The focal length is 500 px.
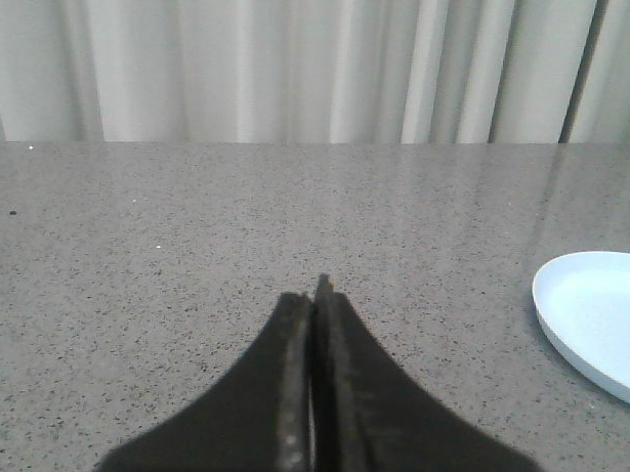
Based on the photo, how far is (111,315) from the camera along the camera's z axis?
14.86 inches

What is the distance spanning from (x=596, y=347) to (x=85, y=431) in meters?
0.340

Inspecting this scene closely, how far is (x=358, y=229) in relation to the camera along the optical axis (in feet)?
1.653

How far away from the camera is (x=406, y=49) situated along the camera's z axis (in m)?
0.679

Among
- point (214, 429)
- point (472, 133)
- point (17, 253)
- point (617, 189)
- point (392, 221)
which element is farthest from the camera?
point (472, 133)

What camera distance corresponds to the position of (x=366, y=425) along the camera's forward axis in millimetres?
69

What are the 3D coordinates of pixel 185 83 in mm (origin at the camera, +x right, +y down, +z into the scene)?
(-173, -205, 669)

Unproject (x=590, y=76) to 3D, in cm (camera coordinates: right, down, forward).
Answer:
(39.6, -23.0, 71.8)

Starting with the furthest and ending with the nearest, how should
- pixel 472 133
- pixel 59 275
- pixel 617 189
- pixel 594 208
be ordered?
pixel 472 133 → pixel 617 189 → pixel 594 208 → pixel 59 275

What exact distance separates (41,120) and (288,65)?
0.335 metres

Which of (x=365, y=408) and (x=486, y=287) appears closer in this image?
(x=365, y=408)

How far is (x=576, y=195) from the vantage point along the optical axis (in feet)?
1.954

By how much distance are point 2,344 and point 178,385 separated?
131 mm

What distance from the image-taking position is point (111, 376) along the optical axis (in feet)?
1.076

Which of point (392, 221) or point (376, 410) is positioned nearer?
point (376, 410)

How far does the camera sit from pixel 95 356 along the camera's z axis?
1.121 feet

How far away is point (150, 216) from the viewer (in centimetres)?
51.0

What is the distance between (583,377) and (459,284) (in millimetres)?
116

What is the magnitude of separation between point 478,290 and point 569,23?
468 mm

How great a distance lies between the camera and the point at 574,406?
321 millimetres

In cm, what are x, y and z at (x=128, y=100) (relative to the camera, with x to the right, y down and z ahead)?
(-24.5, -17.8, 65.7)

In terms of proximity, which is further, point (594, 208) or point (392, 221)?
point (594, 208)

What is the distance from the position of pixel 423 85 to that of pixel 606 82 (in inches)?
10.95
